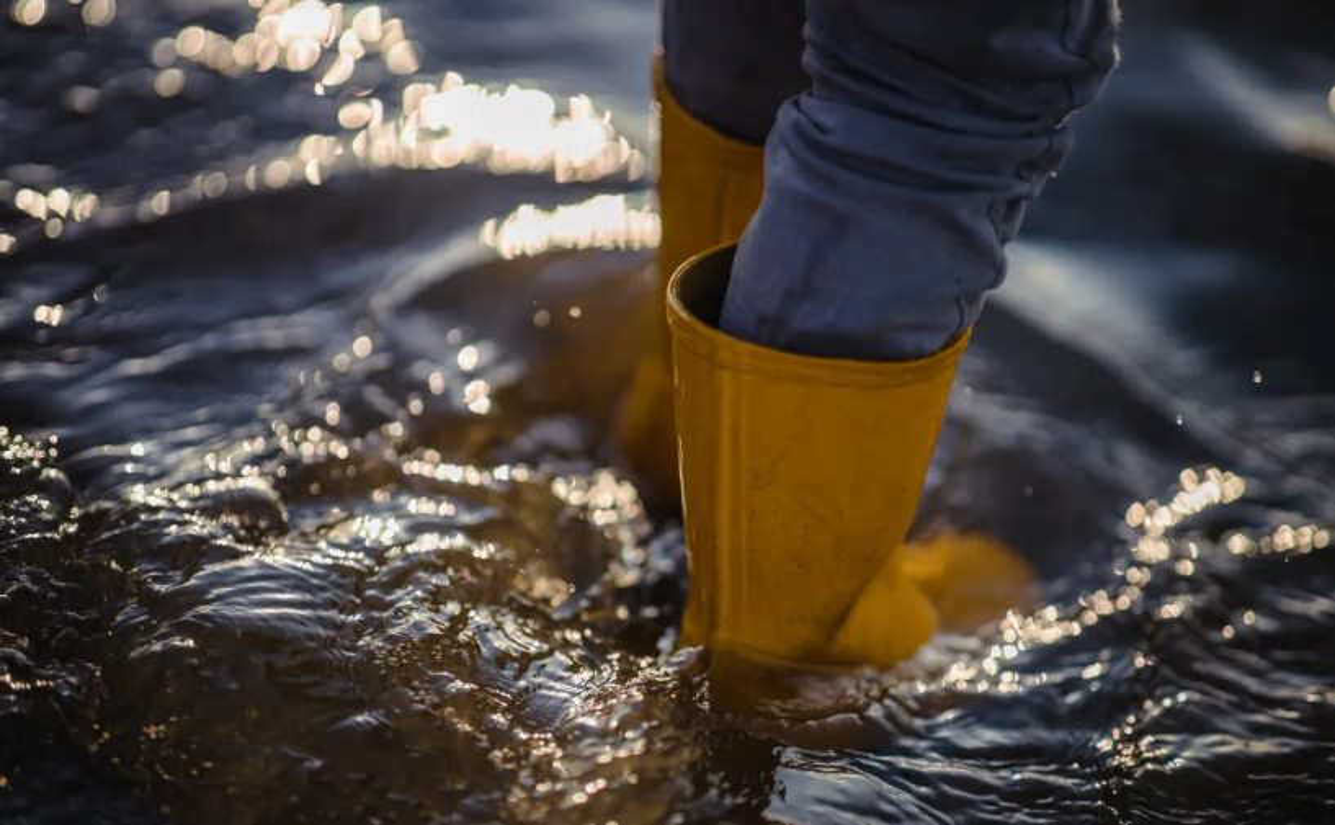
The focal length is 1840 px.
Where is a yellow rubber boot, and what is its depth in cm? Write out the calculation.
Pixel: (688, 231)
Edges: (649, 492), (708, 129)
Size in pixels = √((708 - 649)² + (492 - 129)²) = 368 px
Actual size ≈ 16.5 cm
Distance from the camera = focal length · actual size / size in pixels = 1840 · 16.5 / 368 = 82.5 cm
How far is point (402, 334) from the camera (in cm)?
96.0
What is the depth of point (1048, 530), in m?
0.882
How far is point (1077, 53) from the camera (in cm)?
64.2
